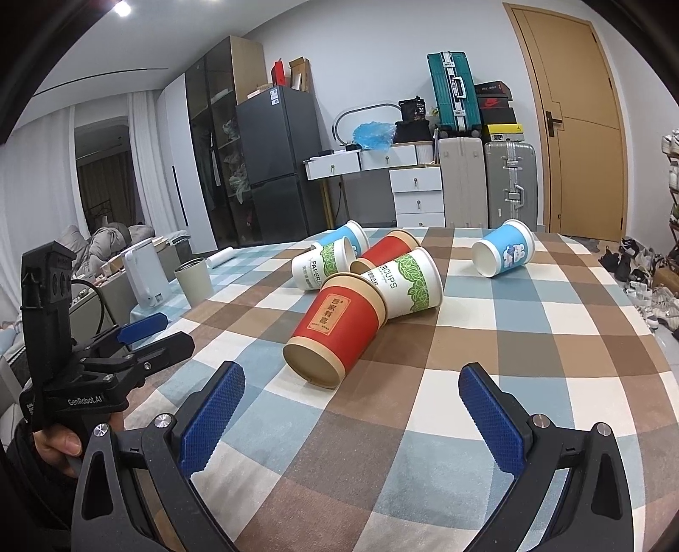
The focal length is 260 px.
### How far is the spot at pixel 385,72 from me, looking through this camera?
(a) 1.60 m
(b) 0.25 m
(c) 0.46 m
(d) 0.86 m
a

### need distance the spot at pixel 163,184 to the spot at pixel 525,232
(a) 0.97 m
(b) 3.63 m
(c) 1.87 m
b

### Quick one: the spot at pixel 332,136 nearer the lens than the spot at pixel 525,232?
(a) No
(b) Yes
a

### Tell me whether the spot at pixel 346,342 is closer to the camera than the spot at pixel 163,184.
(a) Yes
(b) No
a

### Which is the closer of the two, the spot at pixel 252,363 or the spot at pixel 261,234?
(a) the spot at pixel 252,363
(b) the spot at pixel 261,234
a

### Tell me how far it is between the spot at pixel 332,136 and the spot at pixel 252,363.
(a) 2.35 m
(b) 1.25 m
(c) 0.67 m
a

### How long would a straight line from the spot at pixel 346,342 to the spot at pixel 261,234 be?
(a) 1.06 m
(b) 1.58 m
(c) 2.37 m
c

